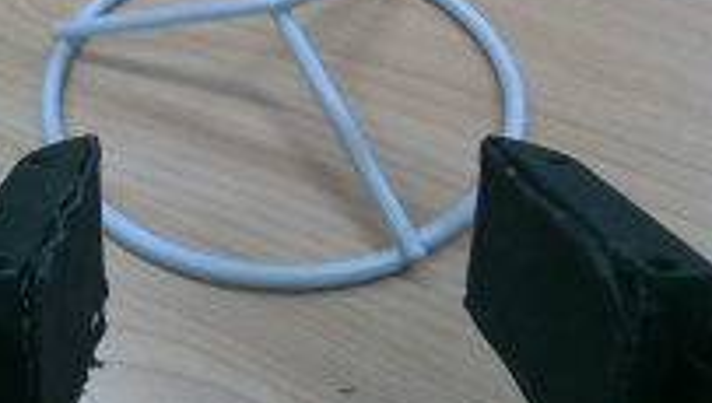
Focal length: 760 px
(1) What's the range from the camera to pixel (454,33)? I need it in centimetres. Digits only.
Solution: 23.9
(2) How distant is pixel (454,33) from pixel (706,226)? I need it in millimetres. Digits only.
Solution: 87
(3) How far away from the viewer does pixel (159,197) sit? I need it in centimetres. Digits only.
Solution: 18.9
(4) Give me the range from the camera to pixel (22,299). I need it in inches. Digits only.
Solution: 2.6
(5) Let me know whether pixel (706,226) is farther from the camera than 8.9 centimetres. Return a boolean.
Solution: True
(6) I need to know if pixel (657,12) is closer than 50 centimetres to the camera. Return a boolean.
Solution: True
